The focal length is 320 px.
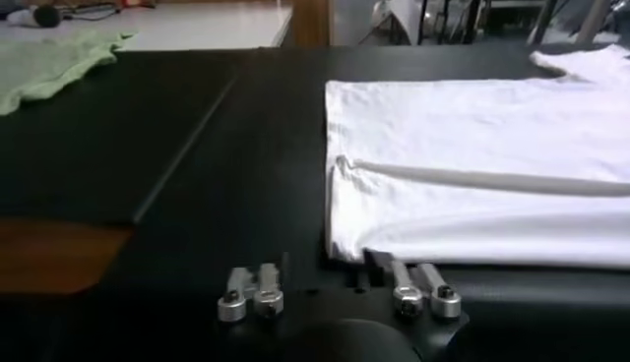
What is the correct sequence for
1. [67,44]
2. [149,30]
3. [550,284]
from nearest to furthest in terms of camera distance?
[550,284], [67,44], [149,30]

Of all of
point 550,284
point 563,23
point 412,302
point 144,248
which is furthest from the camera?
point 563,23

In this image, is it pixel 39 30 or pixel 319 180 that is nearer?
pixel 319 180

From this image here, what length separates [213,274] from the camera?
0.249 metres

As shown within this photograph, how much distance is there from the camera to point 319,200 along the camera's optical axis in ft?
1.022

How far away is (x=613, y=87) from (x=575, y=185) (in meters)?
0.294

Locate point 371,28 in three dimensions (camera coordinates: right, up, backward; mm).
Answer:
(642, 1757, -3678)

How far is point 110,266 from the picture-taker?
0.847ft

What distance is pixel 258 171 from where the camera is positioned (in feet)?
1.149

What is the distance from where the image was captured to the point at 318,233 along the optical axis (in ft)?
0.914

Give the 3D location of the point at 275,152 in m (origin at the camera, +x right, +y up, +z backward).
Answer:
(-0.047, 0.034, -0.376)

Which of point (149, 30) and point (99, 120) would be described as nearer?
point (99, 120)

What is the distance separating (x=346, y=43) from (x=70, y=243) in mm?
3495

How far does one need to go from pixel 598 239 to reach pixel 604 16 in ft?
5.993

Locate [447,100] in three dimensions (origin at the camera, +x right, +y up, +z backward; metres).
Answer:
(0.185, 0.114, -0.452)

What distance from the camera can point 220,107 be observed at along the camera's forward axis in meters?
0.475

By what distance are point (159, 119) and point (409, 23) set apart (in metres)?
3.147

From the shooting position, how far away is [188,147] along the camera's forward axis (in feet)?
1.289

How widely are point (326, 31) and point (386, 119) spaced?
2.595 feet

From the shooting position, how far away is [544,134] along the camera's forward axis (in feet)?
1.240

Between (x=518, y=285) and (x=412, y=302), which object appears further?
(x=518, y=285)

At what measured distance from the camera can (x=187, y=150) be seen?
388mm

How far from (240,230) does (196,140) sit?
0.176 meters
